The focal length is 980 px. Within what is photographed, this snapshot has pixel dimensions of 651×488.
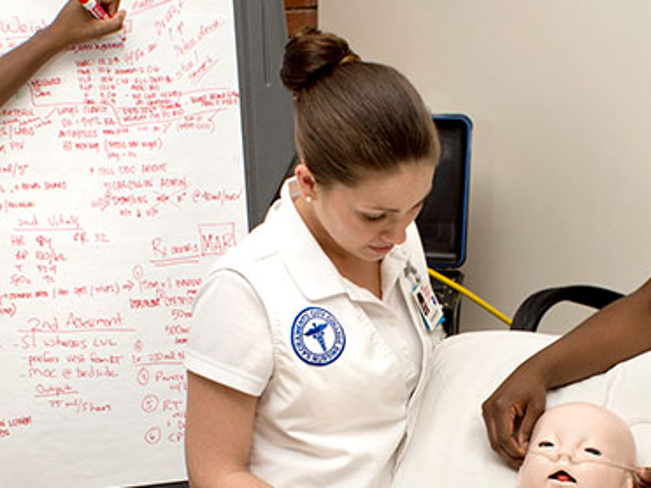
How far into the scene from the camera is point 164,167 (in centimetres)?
170

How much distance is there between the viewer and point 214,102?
1735 millimetres

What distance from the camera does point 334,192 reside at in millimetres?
1187

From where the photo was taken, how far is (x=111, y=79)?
5.51 feet

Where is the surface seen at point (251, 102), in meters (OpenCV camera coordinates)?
(-0.13, -0.25, 1.76)

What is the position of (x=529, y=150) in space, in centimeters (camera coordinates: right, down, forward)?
(55, -25, 265)

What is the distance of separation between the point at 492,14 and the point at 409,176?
63.6 inches

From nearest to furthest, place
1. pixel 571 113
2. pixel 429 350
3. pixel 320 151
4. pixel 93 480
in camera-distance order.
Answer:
1. pixel 320 151
2. pixel 429 350
3. pixel 93 480
4. pixel 571 113

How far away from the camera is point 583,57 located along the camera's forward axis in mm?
2451

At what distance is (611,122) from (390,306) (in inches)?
51.0

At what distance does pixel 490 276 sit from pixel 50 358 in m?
1.57

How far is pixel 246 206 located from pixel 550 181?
3.72ft

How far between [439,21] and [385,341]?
1.71m

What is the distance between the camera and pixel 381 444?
130 centimetres

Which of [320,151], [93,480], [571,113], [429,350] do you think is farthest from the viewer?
[571,113]

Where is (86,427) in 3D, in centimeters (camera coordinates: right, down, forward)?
(-40, 31, 165)

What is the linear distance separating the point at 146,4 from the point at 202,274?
0.47 meters

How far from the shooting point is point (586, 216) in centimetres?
253

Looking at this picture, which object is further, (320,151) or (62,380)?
(62,380)

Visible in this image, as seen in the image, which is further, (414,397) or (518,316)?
(518,316)

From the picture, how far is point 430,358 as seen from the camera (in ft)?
4.73

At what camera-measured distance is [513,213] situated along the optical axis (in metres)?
2.75

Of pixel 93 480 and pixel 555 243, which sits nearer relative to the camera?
pixel 93 480
